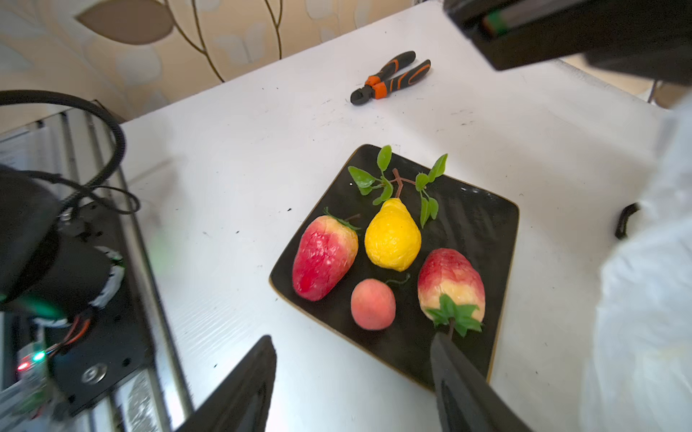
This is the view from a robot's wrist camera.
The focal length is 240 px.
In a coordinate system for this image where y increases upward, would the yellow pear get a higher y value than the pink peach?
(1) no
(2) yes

2

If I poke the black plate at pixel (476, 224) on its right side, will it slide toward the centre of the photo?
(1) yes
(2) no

1

